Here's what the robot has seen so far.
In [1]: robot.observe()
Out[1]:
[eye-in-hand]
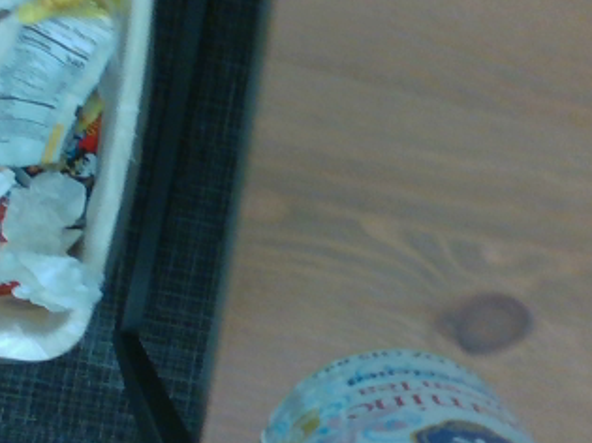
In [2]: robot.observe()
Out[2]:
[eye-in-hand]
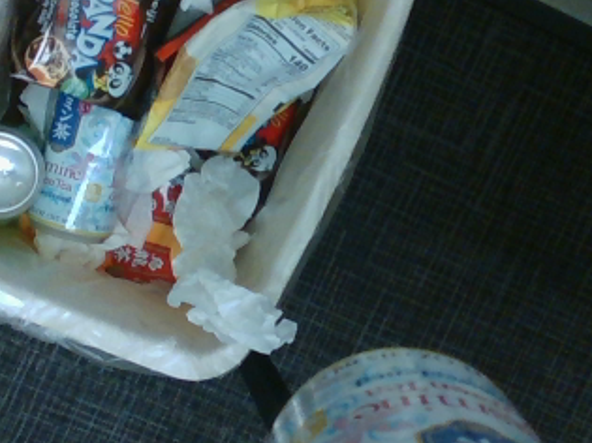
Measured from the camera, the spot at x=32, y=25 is 624 millimeters away.
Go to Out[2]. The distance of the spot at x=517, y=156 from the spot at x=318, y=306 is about 226 millimeters.
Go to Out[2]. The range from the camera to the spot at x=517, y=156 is 1045 millimeters.
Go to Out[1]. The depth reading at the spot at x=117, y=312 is 1087 millimeters.
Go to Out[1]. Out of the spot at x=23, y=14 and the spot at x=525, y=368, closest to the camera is the spot at x=525, y=368.
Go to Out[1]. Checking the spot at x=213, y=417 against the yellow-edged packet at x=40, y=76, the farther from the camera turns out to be the yellow-edged packet at x=40, y=76.
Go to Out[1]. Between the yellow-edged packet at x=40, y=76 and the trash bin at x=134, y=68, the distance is 70 millimeters.
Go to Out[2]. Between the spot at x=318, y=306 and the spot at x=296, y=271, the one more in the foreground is the spot at x=296, y=271.
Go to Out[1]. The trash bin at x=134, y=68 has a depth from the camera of 726 millimeters.
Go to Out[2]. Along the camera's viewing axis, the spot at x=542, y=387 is 1091 millimeters out.
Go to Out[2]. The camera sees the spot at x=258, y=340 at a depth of 605 millimeters.
